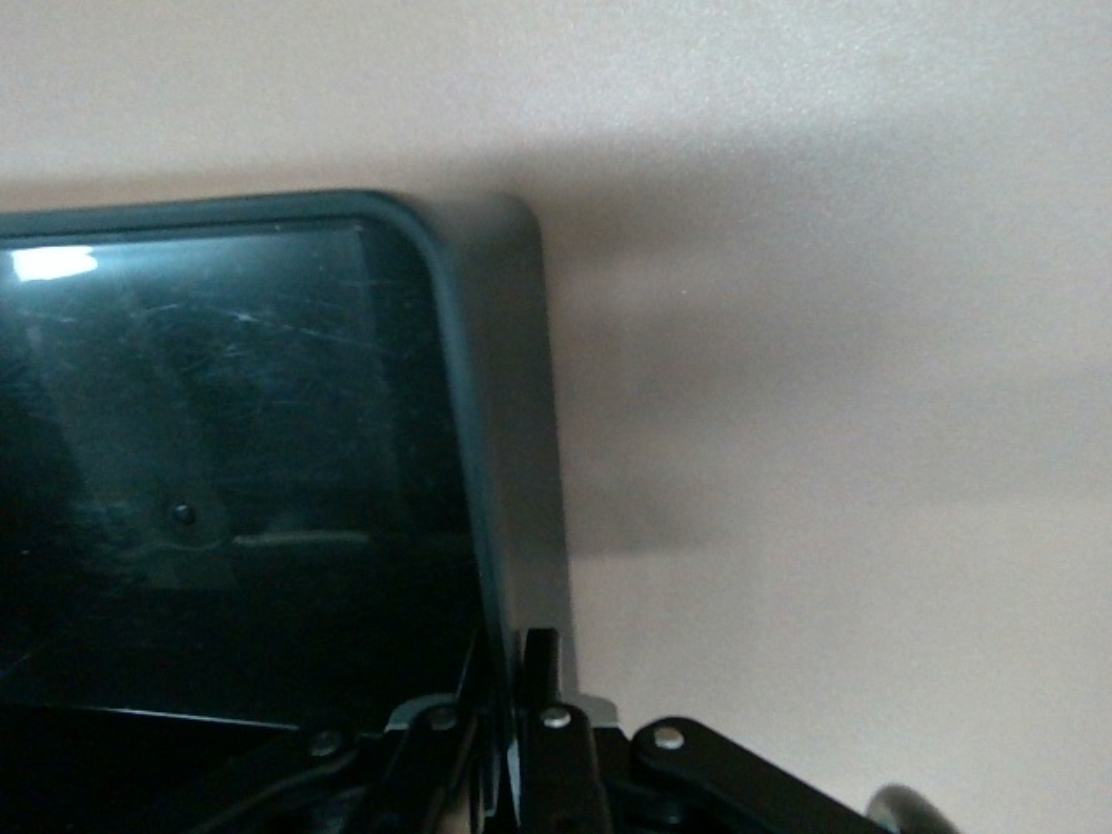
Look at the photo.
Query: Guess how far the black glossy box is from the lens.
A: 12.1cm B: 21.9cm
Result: B
